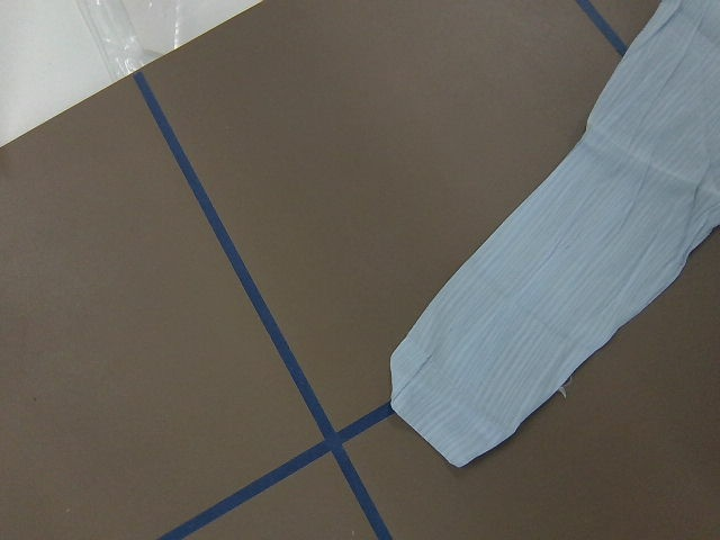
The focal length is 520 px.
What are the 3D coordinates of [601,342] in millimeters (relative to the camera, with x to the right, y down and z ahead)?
(194, 56, 423)

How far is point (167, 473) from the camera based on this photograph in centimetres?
42.8

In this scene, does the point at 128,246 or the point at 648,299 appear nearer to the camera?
the point at 648,299

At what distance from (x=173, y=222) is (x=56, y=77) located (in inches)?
12.40

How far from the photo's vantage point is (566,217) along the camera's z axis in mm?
448

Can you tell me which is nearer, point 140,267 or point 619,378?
point 619,378

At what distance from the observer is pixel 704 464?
0.40 meters

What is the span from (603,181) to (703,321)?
139 millimetres

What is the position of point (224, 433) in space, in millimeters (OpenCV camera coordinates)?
(-112, 132, 431)

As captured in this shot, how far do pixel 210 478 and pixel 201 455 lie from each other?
20 millimetres

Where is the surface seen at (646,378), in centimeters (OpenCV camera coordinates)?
(22.7, 8.4, 41.5)

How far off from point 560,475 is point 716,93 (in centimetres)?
35.8

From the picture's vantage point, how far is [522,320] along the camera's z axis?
43.1cm

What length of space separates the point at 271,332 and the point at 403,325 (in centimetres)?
11.2

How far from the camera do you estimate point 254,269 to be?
0.46 m

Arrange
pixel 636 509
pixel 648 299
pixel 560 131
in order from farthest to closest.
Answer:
pixel 560 131, pixel 648 299, pixel 636 509

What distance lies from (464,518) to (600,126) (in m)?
0.35

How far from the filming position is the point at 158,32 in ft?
2.08

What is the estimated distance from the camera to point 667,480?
398 millimetres

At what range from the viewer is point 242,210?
47.3 centimetres

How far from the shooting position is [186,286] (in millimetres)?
462

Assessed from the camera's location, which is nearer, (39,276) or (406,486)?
(406,486)

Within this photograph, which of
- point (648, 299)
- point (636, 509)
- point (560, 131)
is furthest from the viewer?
point (560, 131)
